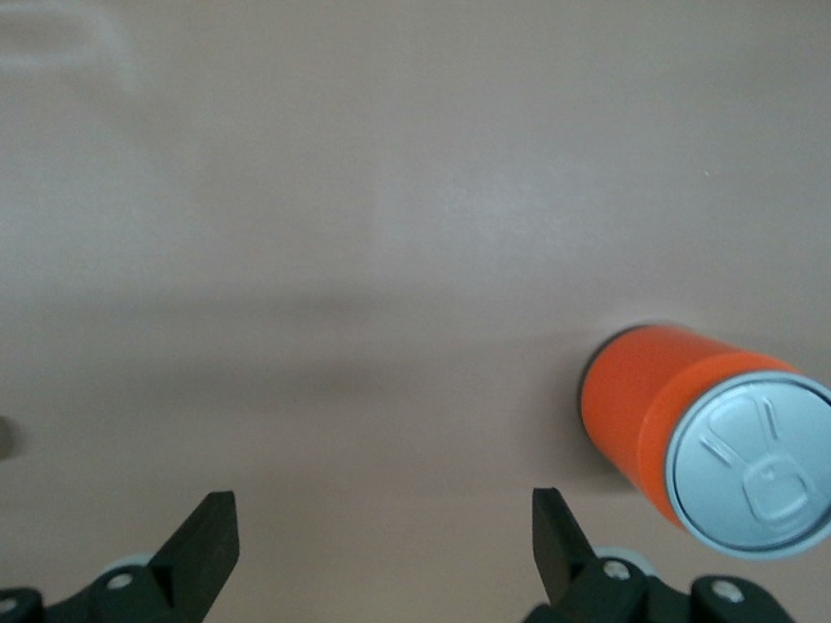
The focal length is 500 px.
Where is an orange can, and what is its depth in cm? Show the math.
Position in the image: (717, 427)
Edges: (683, 527), (741, 348)
Size in pixels = sqrt((741 - 683)**2 + (527 - 348)**2) = 188 px
Real size ~ 16.6 cm
Depth = focal length * real size / size in pixels = 500 * 16.6 / 188 = 44.1 cm
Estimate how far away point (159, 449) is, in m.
0.628
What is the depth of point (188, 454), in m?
0.629
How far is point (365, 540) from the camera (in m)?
0.645
